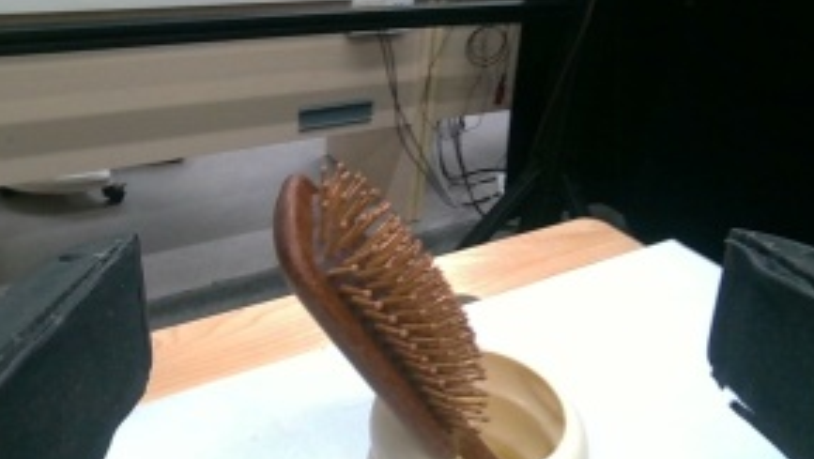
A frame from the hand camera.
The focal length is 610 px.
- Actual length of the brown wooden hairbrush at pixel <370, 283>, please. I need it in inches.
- Looks like 4.8 in.
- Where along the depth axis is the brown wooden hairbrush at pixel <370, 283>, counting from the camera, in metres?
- About 0.212 m.
